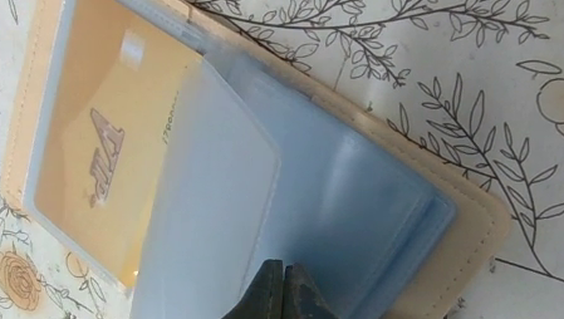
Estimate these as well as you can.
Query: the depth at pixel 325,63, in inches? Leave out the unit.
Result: 6
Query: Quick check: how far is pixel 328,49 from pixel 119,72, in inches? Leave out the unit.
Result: 3
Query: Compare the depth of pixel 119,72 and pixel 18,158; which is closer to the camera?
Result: pixel 119,72
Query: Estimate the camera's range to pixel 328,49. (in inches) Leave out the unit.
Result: 6
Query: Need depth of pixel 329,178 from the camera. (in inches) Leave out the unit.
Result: 6
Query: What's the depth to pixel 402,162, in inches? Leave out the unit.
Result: 5
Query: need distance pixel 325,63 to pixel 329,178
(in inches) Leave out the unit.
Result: 1
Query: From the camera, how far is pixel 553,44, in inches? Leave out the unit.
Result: 5
